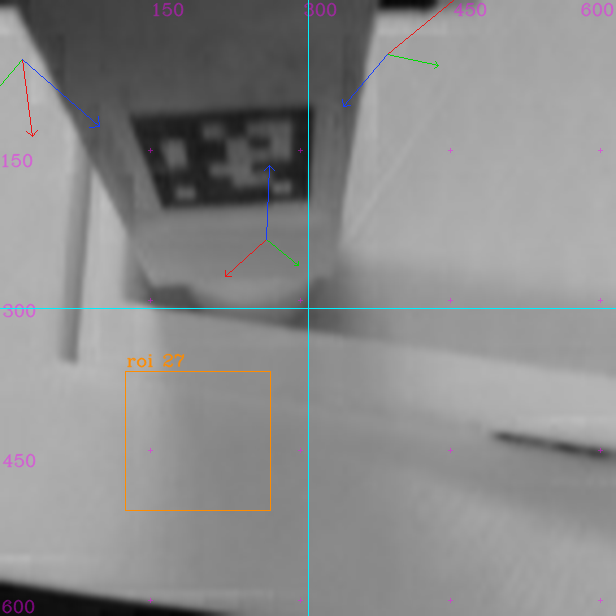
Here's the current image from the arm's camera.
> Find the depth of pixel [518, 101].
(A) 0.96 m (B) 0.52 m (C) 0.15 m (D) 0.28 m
C
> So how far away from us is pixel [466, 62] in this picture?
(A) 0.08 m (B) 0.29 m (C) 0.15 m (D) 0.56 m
C
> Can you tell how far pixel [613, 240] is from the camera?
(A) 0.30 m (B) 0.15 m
B
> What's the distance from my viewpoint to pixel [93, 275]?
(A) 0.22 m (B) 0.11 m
B
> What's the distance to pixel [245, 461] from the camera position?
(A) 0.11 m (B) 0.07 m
A
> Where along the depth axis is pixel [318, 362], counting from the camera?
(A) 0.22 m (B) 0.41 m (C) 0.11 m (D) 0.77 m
C
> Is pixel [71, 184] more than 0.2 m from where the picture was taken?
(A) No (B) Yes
A
